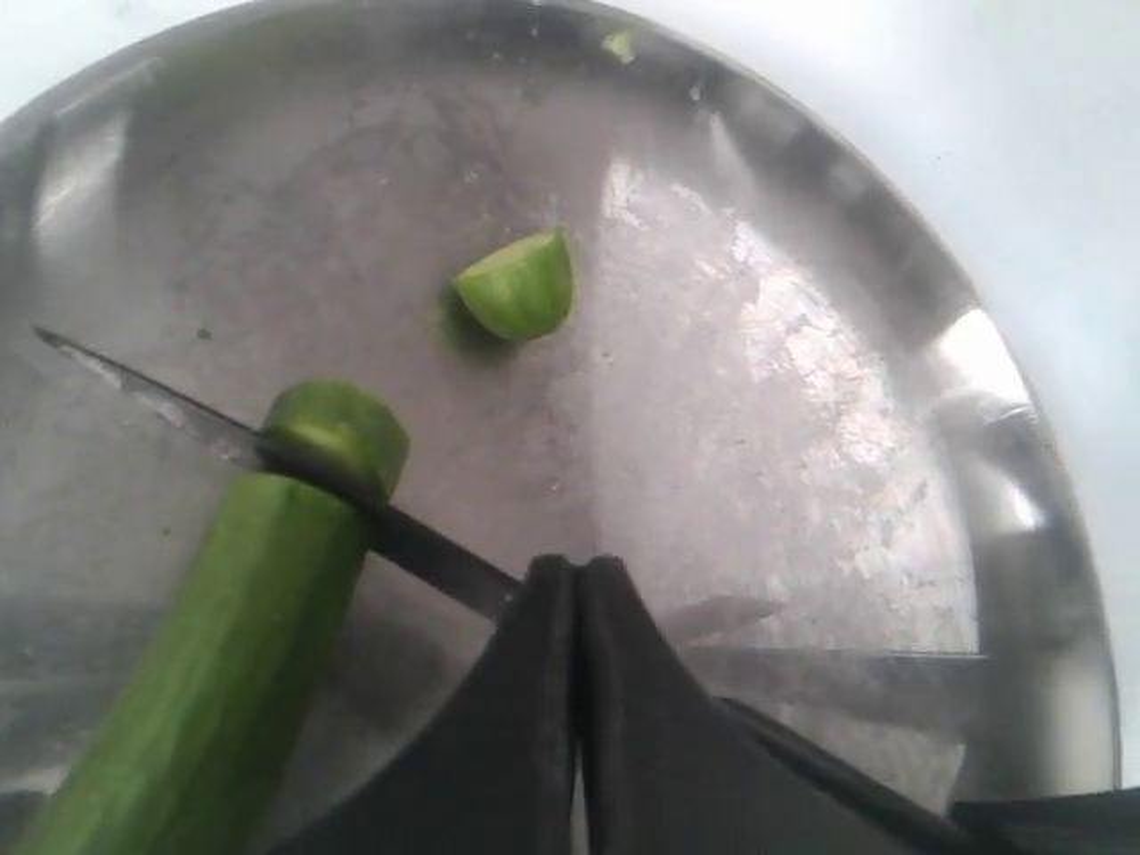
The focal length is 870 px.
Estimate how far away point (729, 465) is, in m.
0.195
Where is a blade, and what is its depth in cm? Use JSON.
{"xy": [405, 542], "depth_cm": 14.8}
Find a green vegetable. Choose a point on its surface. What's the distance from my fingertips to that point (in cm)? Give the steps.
Where the fingertips would meet: pixel (579, 622), depth ≈ 12.0 cm
Green vegetable: pixel (517, 293), depth ≈ 16.7 cm
Ahead = object depth − fingertip depth = 16.7 − 12.0 = 4.7 cm
Right of the fingertips ≈ -1.1 cm
Down from the fingertips ≈ -5.0 cm
Straight-line distance = √(ahead² + right² + down²) = √(4.7² + (-1.1)² + (-5.0)²) = 6.9 cm
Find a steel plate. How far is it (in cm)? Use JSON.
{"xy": [777, 410], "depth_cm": 20.6}
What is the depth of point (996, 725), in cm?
20.6
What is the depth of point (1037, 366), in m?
0.254
